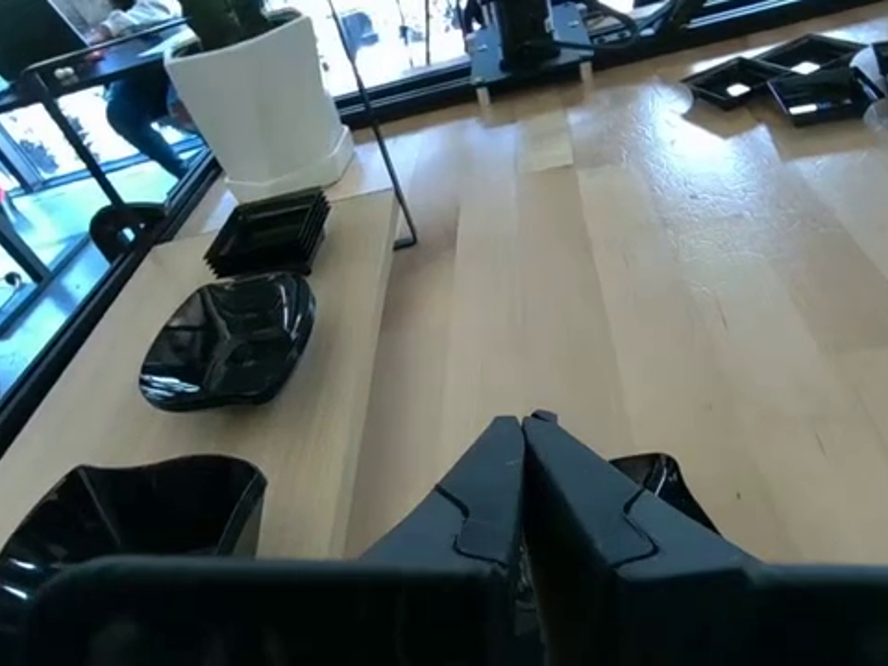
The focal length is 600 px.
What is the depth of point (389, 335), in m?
0.381
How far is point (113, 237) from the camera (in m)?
0.579
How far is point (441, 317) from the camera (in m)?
0.383
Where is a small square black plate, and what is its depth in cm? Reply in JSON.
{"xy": [726, 86], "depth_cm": 50.5}
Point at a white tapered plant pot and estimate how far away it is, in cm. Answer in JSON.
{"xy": [258, 100], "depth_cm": 50.5}
